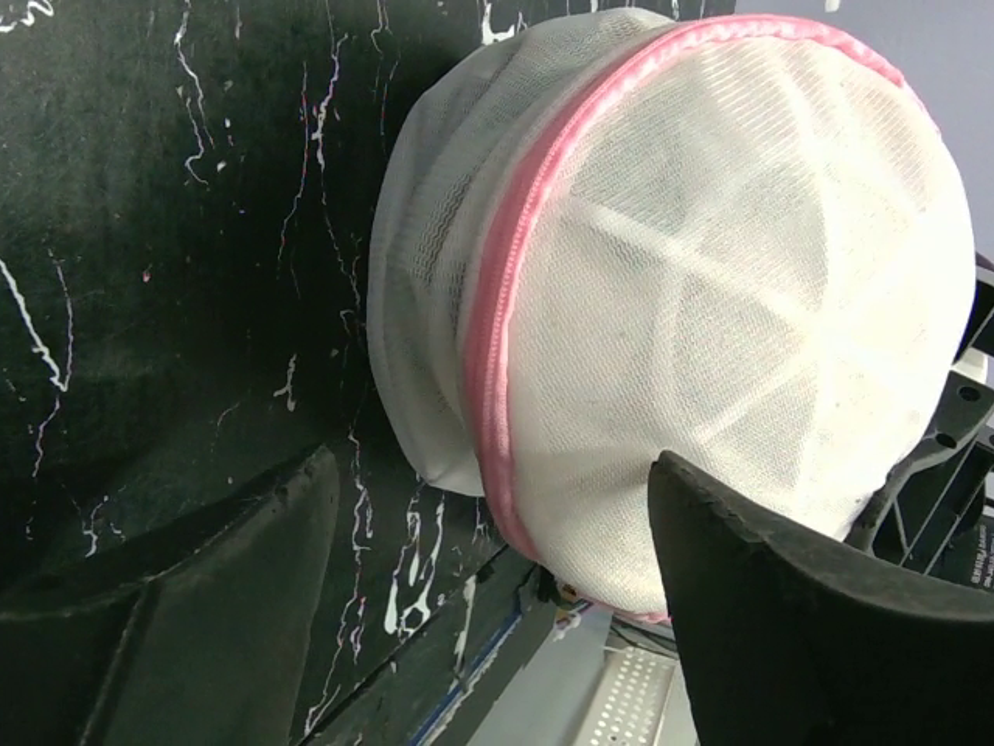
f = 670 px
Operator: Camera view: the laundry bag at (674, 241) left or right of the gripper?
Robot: Right.
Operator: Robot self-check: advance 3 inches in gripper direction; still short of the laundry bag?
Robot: Nope.
